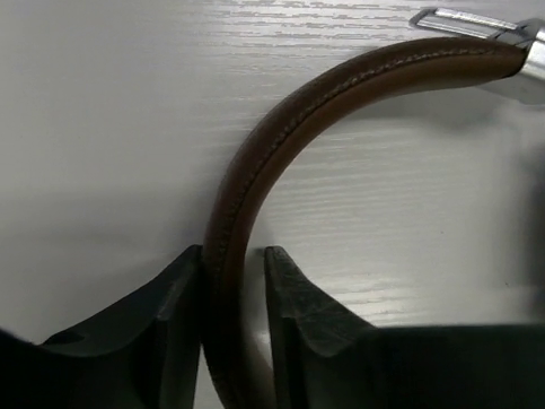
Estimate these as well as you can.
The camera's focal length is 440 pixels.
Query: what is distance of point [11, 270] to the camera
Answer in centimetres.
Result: 13.9 centimeters
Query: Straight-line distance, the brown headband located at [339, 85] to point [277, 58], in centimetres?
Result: 3.2 centimeters
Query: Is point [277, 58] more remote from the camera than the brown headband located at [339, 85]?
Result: Yes
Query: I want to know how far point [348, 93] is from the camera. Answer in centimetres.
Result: 11.8 centimeters
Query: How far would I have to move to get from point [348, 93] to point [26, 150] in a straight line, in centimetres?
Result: 9.9 centimeters
